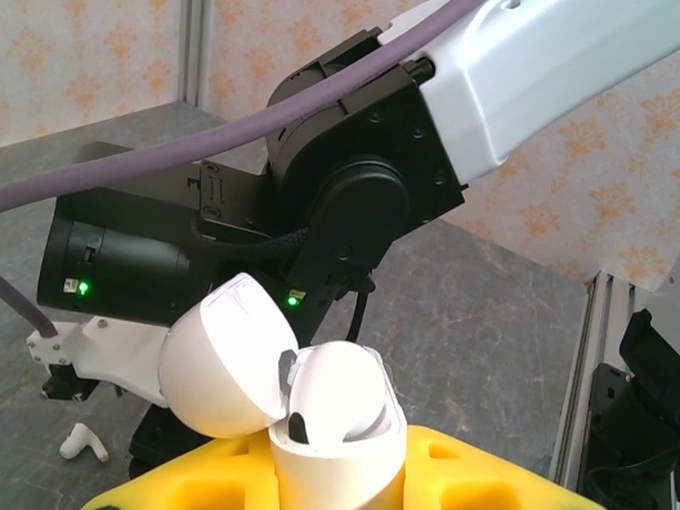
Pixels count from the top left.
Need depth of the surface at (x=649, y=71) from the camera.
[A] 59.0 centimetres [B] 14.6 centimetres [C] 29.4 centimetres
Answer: A
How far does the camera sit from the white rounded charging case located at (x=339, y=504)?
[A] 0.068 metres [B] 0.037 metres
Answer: A
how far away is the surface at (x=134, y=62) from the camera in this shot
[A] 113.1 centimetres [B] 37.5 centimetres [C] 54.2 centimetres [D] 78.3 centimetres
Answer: D
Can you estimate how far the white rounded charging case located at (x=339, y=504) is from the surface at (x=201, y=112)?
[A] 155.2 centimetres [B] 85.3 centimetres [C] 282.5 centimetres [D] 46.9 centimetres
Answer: B
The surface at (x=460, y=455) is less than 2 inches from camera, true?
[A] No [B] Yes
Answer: A
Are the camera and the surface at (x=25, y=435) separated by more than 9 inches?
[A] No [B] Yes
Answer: B
